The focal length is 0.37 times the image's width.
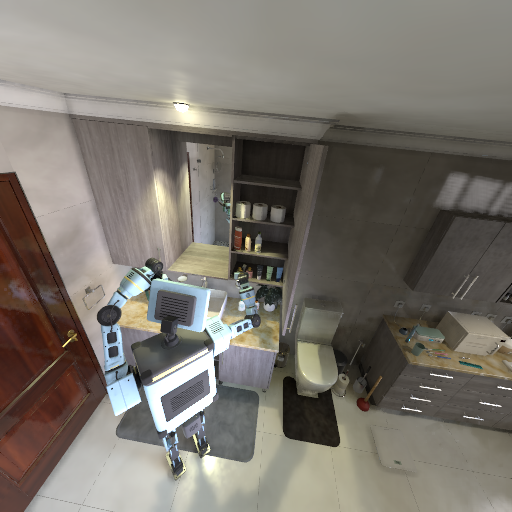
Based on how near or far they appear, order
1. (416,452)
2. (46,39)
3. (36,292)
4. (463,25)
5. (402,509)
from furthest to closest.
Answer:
(416,452)
(402,509)
(36,292)
(46,39)
(463,25)

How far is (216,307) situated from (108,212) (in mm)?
1245

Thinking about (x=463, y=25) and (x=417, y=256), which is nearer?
(x=463, y=25)

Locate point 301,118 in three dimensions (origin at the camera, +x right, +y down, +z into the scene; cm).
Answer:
(24.7, -74.6, 114.5)

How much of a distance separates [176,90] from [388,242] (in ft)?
6.069

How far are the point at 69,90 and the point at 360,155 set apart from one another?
5.856ft

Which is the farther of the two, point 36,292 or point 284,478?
point 284,478

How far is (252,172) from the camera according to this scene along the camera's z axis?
1676 millimetres

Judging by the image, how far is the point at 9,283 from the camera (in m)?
1.163

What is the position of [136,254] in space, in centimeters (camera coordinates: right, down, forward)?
(-102.1, -1.3, 180.4)

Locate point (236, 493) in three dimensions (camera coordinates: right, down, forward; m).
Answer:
(-0.147, 1.786, 1.588)

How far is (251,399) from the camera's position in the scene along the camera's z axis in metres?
2.155

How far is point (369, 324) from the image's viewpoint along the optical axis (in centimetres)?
228.8

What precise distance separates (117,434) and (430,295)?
3.101 metres

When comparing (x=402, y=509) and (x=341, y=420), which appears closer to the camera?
(x=402, y=509)

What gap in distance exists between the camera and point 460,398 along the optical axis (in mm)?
1907

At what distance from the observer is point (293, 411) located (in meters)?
2.095

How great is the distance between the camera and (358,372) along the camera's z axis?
253.3cm

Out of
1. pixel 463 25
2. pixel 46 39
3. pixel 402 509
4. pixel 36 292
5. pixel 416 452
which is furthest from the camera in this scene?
pixel 416 452

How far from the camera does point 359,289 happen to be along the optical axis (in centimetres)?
209.1

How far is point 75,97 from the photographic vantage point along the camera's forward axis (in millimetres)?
1236

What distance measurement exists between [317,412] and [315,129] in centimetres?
247.0

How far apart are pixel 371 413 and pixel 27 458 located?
280.5 centimetres
